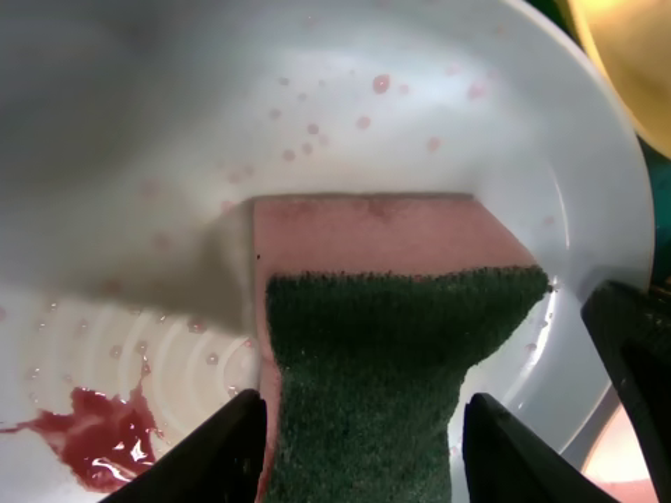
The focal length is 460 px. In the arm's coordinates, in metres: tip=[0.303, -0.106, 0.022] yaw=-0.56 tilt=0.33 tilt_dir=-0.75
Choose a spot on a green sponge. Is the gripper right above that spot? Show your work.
Green sponge: at (380, 337)
Going straight down, the gripper lands at: (360, 413)
Gap right in the image: about 0.002 m
Gap up in the image: about 0.025 m
Image right, in the arm's axes = (cos(yaw), sin(yaw)) = (cos(-0.56), sin(-0.56)) = (0.847, -0.531)
Image up, in the arm's axes = (-sin(yaw), cos(yaw)) = (0.531, 0.847)
Move = gap right * image right + gap up * image up = 0.002 * (0.847, -0.531) + 0.025 * (0.531, 0.847) = (0.015, 0.020) m
New position = tip + move = (0.303, -0.106) + (0.015, 0.020) = (0.318, -0.086) m
Length of the move = sqrt(0.015^2 + 0.020^2) = 0.025 m
Lined up (within 0.02 m)? 0.025 >= 0.02, so no
